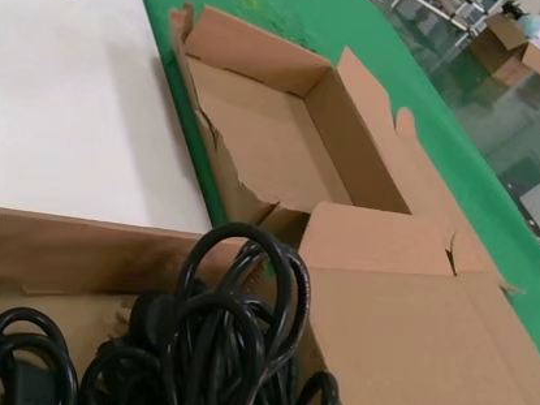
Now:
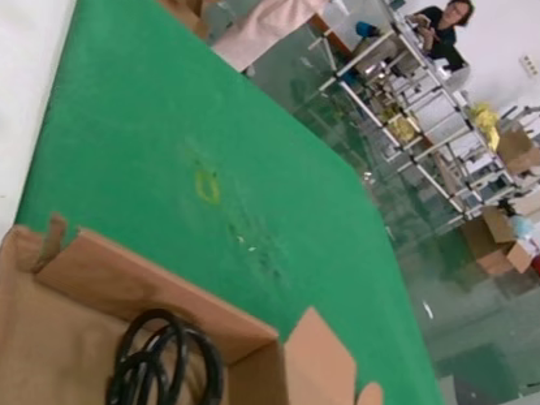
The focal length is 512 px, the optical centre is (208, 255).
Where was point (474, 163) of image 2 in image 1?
out of view
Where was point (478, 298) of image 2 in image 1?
[503, 115]
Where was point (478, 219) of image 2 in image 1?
[484, 32]
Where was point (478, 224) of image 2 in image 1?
[486, 38]
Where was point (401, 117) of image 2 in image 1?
out of view
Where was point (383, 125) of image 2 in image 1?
out of view
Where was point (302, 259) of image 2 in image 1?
[330, 43]
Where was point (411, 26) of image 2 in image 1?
out of view
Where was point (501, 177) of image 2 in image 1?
out of view
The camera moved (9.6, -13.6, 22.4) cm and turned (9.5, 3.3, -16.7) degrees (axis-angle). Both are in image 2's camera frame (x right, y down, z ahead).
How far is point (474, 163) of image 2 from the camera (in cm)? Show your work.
In image 1: out of view, so can't triangulate
Depth by eye ≈ 485.6 cm
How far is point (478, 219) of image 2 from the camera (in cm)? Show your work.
In image 1: (484, 32)
Lens distortion: small
With the camera's turn undone = (484, 32) rotated by (-9.5, -3.3, 16.7) degrees = (473, 207)
Parallax in y = 207 - 219 = -12 px
Pixels from centre = 207 - 255 = -48 px
Depth = (focal length × move down - pixels from centre × move ahead) / parallax = (512 × (-13.6) - (-48) × 22.4) / (-12) = (-6963.2 - (-1075.2)) / (-12) = -5888 / (-12) = 490.7 cm
